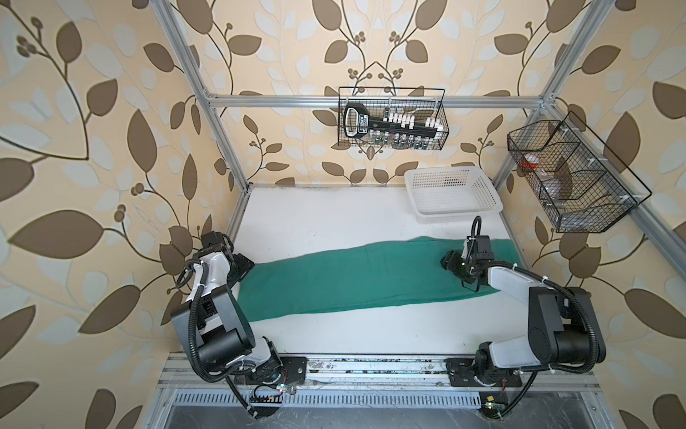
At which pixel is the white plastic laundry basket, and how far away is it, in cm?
(437, 194), 119.5 cm
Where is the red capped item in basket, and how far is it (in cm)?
(529, 160), 89.0 cm
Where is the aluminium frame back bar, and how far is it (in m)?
(215, 101), 0.928 m
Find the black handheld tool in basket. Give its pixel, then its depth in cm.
(358, 121), 86.0 cm
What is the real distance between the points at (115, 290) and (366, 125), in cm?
79.8
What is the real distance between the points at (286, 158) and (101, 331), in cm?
79.5
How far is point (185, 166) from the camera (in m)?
0.85
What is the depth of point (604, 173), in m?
0.69
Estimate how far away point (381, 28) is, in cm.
77.5
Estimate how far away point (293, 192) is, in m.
1.23
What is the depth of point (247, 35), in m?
0.80
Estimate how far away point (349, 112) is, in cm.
83.5
